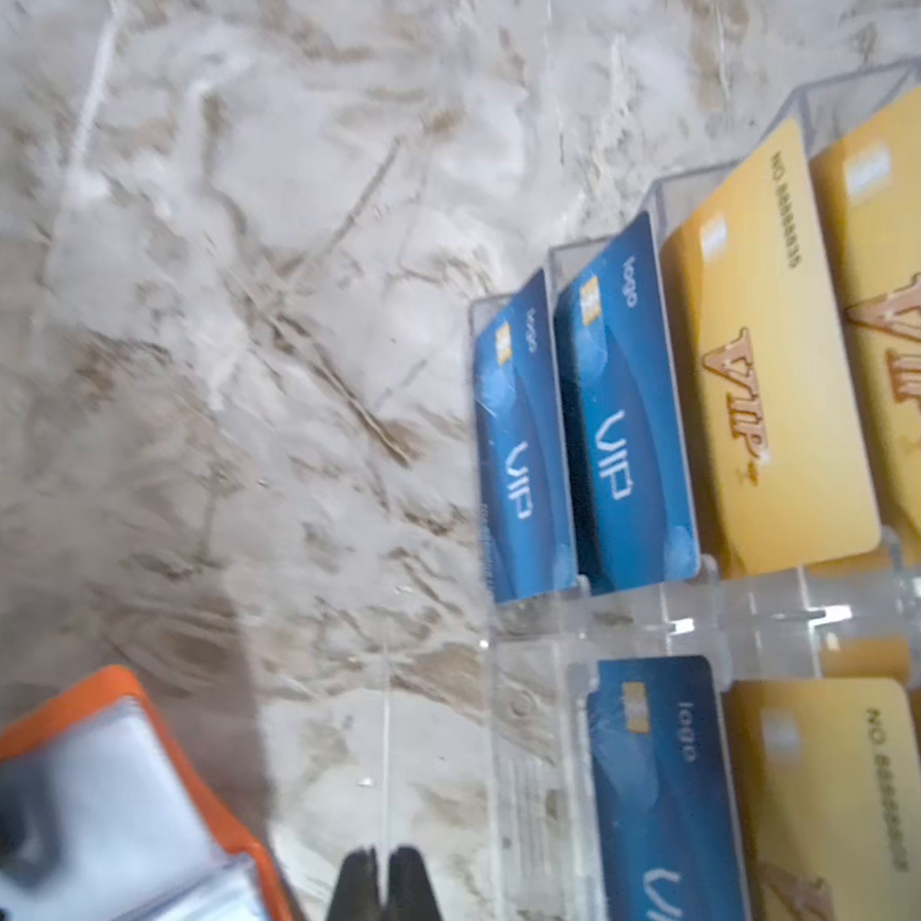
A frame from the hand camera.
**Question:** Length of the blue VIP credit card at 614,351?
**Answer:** 8 cm

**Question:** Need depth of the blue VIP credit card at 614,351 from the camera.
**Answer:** 18 cm

